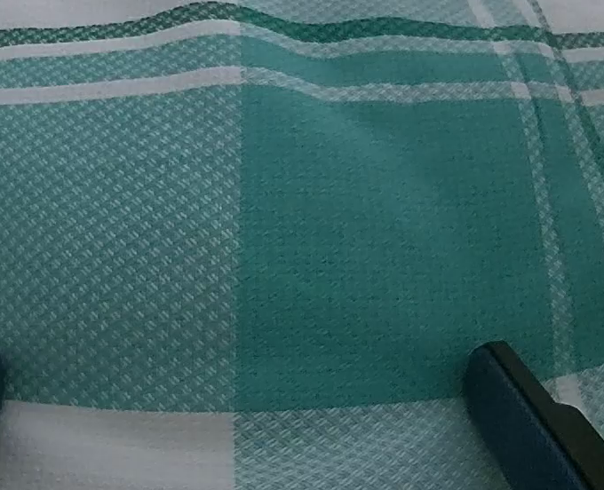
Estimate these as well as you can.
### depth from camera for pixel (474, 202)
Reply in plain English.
I'd say 116 mm.

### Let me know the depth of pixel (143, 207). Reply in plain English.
Approximately 106 mm.

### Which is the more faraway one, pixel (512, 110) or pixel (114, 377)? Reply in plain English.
That would be pixel (512, 110).

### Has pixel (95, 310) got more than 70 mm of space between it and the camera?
Yes

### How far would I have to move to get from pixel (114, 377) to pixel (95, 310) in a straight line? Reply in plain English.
Roughly 13 mm.

